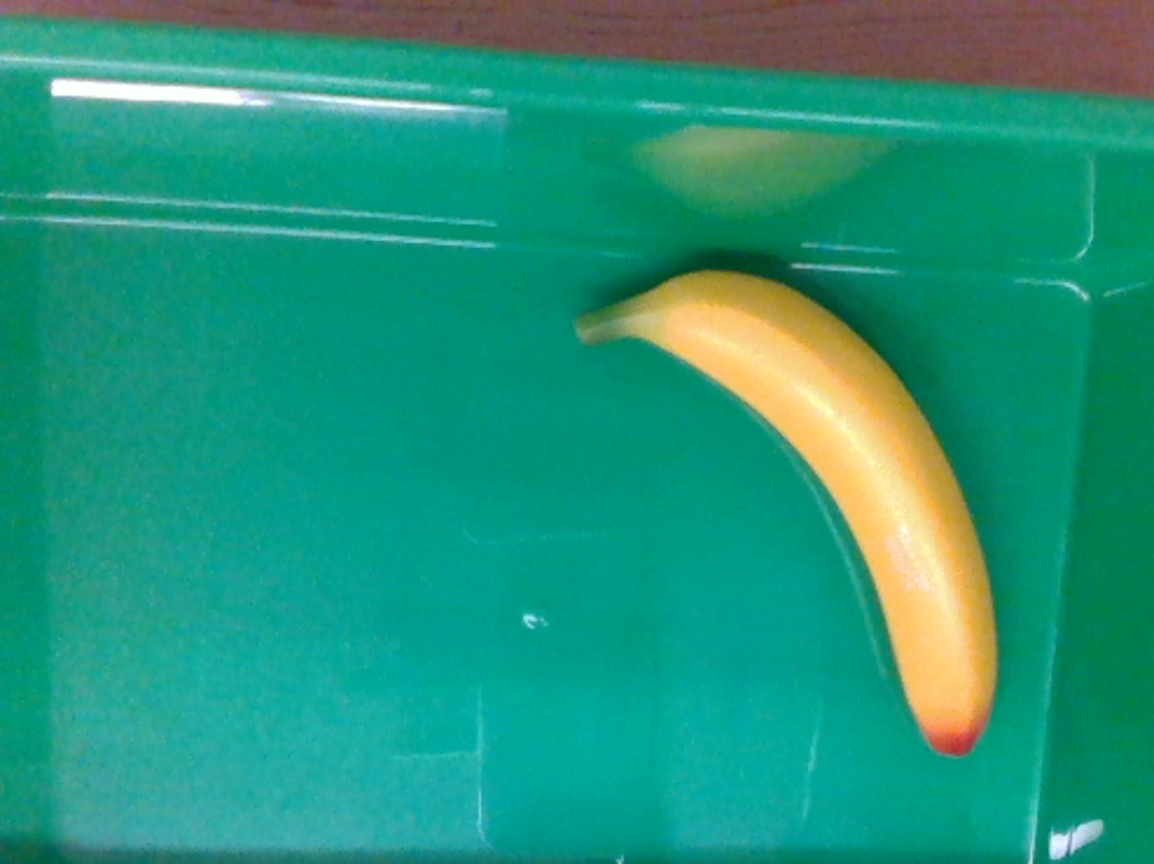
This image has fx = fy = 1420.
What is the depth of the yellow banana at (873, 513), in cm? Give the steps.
Physical size ~ 15.3 cm
Edges: (671, 278), (997, 657)
Size in pixels = sqrt((997 - 671)**2 + (657 - 278)**2) = 500 px
Depth = focal length * physical size / size in pixels = 1420 * 15.3 / 500 = 43.5 cm
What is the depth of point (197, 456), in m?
0.442
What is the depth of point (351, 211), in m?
0.432
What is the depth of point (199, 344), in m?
0.436
